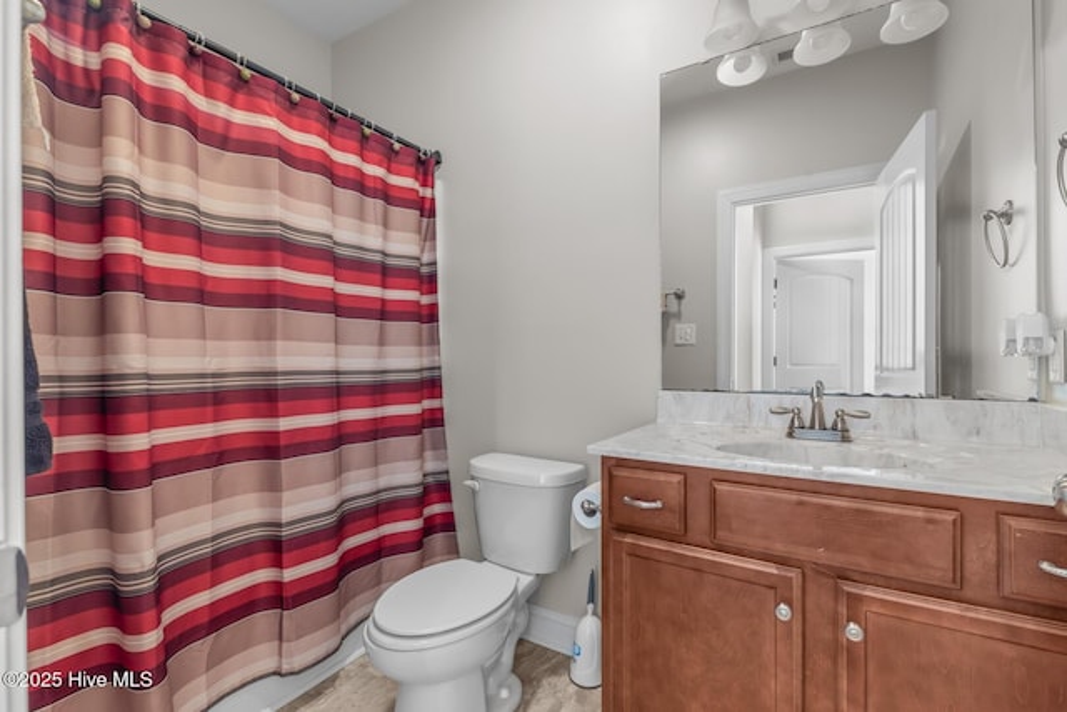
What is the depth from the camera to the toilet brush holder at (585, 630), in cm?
173.3
